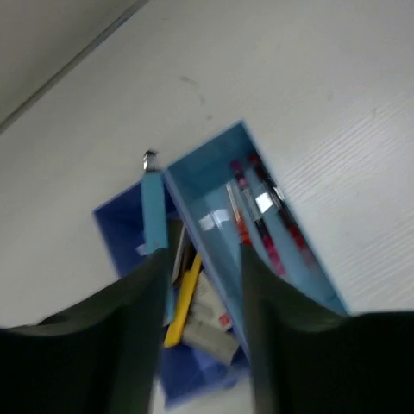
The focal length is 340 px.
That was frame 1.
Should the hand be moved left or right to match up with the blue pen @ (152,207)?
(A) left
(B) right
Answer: (A) left
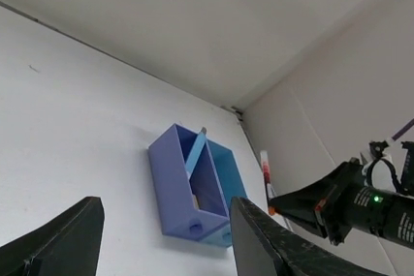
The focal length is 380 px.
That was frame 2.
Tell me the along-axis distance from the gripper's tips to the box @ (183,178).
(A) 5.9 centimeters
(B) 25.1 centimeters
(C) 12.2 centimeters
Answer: (B) 25.1 centimeters
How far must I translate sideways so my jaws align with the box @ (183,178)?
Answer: Right by 1.1 centimeters
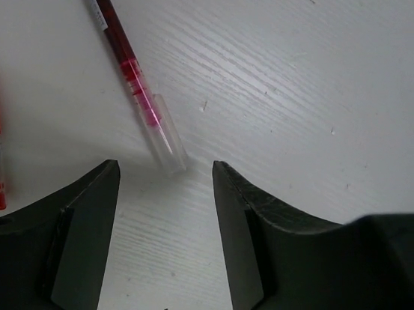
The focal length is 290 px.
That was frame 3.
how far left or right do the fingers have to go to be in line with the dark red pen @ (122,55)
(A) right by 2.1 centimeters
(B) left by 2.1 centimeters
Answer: (B) left by 2.1 centimeters
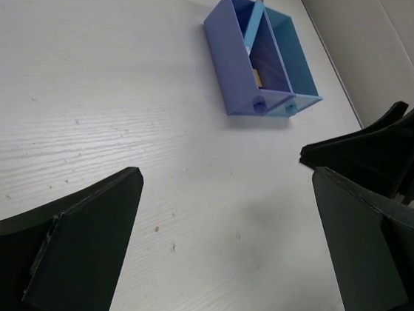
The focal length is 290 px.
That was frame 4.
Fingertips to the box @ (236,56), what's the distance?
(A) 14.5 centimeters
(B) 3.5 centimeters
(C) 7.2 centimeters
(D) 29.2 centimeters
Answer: (D) 29.2 centimeters
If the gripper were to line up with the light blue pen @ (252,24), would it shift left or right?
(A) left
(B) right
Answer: (B) right
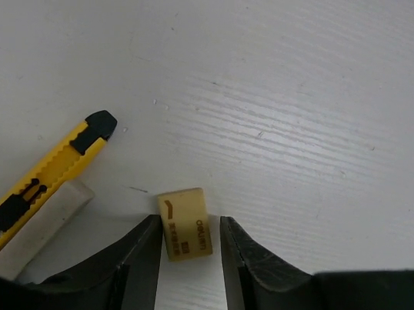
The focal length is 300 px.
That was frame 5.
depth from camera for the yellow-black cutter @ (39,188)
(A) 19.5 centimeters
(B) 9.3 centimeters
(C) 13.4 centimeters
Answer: (C) 13.4 centimeters
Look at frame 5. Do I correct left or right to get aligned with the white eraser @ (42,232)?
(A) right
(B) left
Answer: (B) left
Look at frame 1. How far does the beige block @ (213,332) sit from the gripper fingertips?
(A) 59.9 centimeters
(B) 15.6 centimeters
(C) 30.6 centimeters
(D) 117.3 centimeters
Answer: (B) 15.6 centimeters
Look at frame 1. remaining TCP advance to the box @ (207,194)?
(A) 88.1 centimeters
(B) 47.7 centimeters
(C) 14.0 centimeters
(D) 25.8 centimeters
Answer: (C) 14.0 centimeters
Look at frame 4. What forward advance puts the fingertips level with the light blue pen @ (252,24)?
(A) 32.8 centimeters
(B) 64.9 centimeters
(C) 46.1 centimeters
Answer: (A) 32.8 centimeters
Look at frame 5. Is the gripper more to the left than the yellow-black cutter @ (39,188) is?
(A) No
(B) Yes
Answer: (A) No
